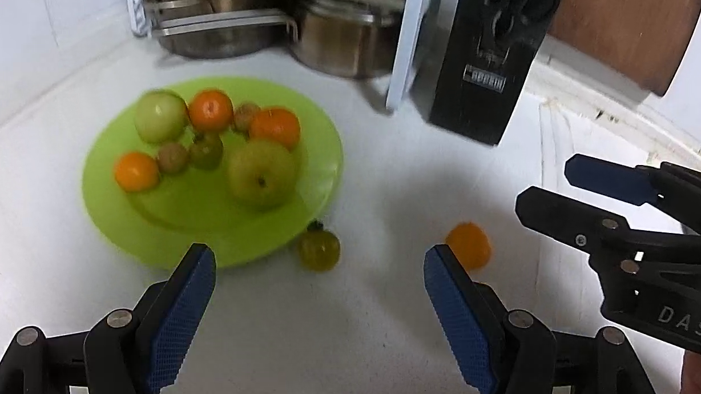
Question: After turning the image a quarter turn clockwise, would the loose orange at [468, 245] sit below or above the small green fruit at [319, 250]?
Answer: below

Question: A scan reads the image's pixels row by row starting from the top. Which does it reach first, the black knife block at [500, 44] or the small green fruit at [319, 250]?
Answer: the black knife block

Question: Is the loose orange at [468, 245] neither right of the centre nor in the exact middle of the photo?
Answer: no

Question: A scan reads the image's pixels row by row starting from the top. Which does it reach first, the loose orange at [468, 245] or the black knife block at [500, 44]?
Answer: the black knife block

